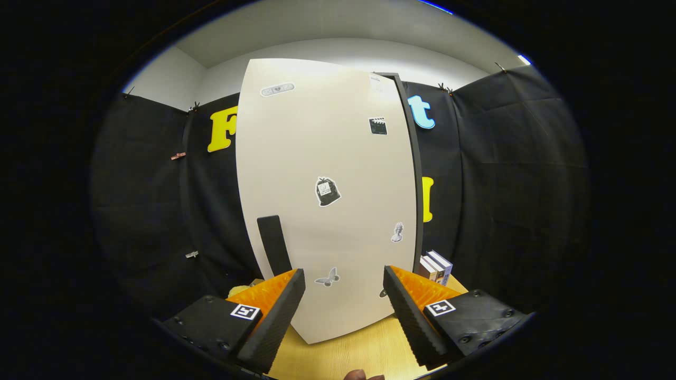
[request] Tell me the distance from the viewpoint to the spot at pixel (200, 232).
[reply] 69.1cm
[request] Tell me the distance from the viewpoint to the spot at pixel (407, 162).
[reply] 35.0cm
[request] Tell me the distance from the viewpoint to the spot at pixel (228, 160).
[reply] 71.5cm
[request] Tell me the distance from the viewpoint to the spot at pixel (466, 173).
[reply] 85.9cm
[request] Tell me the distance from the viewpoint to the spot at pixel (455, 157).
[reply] 86.4cm
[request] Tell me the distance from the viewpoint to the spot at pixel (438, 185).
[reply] 89.1cm
